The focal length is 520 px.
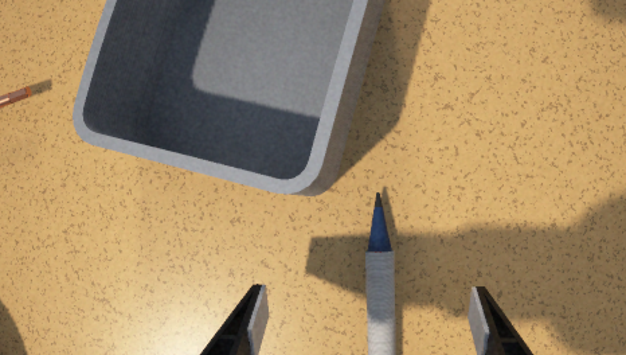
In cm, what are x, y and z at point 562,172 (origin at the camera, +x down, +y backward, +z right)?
(-0.3, -18.2, 9.4)

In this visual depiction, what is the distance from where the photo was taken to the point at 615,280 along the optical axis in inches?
6.94

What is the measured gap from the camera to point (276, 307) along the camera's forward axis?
193mm

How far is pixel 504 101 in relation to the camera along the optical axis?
186mm

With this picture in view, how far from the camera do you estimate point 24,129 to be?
212mm

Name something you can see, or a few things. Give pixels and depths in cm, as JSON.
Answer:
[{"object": "bin", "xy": [239, 39], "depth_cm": 19.7}]

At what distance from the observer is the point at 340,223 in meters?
0.19

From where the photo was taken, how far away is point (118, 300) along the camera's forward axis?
202 millimetres

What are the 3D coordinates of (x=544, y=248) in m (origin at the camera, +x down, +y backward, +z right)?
(0.026, -0.181, 0.087)

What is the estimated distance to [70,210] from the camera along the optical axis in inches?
8.13

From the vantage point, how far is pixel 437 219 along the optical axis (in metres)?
0.19
